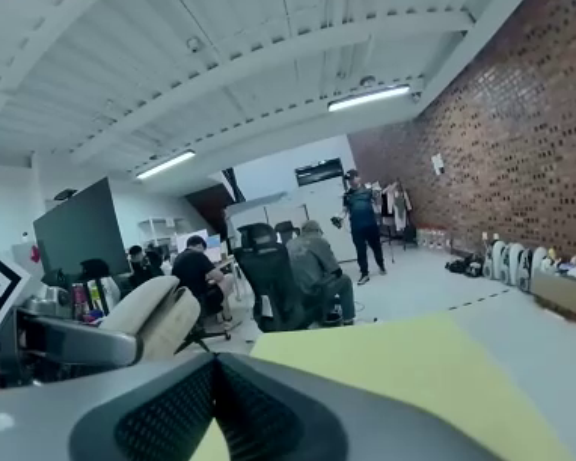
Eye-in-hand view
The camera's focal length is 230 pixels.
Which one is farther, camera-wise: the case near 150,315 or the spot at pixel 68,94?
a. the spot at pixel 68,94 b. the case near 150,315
a
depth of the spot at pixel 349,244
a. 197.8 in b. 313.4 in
a
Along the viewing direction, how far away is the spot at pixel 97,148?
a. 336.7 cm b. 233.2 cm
b
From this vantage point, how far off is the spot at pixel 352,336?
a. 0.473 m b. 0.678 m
b
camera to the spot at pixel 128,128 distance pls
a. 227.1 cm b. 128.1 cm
a
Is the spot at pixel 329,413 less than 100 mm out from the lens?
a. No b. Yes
b
